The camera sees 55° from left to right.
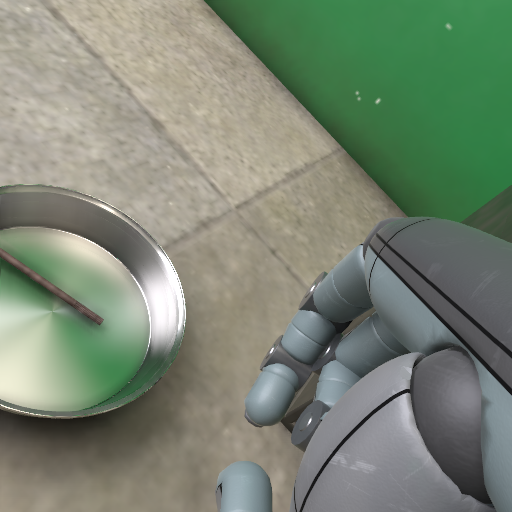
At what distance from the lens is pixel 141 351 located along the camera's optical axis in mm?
316

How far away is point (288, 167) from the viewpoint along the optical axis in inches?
22.53

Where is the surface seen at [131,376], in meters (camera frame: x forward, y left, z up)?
(0.302, 0.077, -0.074)

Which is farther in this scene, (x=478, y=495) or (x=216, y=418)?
(x=216, y=418)

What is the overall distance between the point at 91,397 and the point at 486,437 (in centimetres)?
25.1

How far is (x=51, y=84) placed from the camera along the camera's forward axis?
0.43m

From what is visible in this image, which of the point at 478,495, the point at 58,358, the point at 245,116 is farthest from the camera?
the point at 245,116

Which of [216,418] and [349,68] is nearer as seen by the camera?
[216,418]

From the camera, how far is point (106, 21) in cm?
53.5

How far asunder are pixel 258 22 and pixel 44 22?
30.6 cm

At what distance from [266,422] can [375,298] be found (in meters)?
0.08

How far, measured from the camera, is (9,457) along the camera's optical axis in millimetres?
253

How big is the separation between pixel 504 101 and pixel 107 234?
0.47 meters

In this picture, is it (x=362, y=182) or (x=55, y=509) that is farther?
(x=362, y=182)

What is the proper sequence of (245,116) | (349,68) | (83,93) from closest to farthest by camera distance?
(83,93), (245,116), (349,68)

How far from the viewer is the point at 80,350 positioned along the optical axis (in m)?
0.29

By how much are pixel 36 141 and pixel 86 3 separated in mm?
238

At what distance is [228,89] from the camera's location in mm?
598

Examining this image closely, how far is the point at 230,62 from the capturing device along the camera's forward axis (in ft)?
2.11

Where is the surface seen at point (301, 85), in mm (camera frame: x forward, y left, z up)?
(679, -63, 236)

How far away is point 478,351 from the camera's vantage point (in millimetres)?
81

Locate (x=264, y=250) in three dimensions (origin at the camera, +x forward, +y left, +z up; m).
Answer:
(0.462, -0.008, 0.005)

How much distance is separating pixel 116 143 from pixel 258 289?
0.18 metres
